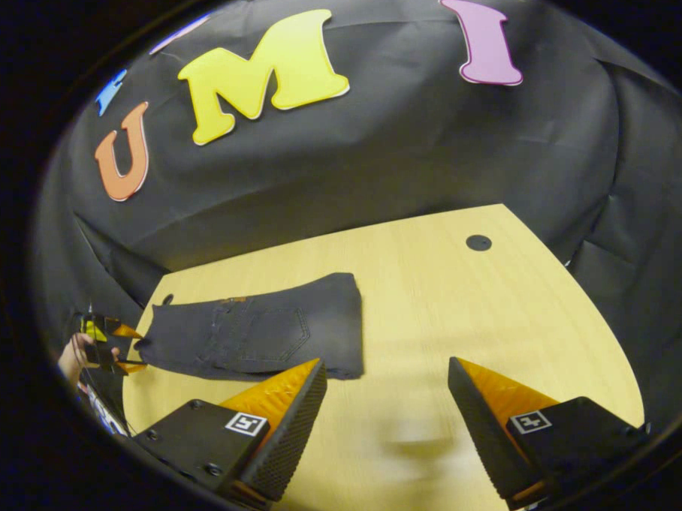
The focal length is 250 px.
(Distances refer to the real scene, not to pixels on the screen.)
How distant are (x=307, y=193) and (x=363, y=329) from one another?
1.071ft

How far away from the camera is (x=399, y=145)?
399mm

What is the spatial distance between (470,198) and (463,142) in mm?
146

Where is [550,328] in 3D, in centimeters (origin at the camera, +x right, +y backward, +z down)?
(27.6, -21.7, 11.1)

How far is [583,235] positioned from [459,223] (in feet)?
1.470

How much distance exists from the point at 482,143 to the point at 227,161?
526mm

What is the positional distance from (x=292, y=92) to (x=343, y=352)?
501mm

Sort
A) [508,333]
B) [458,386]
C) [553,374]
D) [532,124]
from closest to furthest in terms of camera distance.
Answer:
[458,386]
[553,374]
[508,333]
[532,124]

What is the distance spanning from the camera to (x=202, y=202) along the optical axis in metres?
0.512

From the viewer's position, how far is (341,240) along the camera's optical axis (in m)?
0.526

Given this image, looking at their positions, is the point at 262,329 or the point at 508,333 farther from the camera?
the point at 262,329

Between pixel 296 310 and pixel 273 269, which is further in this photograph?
pixel 273 269

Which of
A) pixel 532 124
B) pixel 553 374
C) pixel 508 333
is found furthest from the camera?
pixel 532 124

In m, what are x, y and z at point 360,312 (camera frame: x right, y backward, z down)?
(0.027, -0.348, 0.096)

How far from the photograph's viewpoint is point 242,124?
39.6cm

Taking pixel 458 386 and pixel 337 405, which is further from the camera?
pixel 337 405

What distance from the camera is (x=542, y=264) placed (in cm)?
29.7

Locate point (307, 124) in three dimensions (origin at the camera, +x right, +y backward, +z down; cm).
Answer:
(-7.5, -39.2, -27.7)

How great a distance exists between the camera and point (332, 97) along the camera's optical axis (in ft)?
1.160

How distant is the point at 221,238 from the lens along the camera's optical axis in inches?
23.14

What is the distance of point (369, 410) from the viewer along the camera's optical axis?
235mm

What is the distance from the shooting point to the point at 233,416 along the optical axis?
0.234 feet

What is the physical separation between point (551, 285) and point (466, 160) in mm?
312
